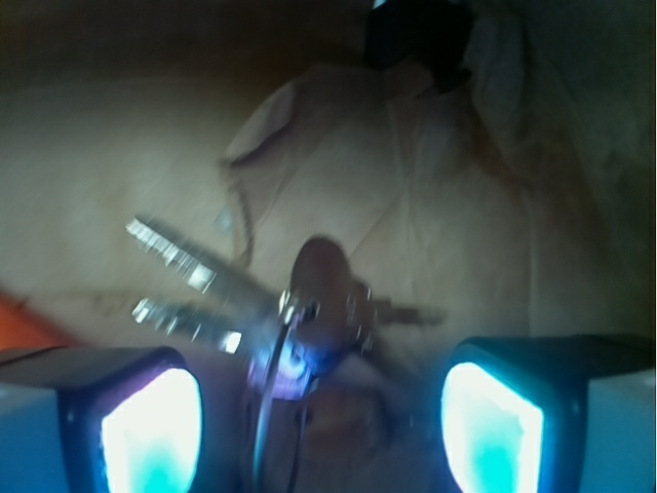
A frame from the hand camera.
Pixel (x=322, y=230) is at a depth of 101 mm.
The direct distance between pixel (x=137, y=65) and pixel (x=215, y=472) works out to 118 mm.
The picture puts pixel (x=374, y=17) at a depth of 97 mm.
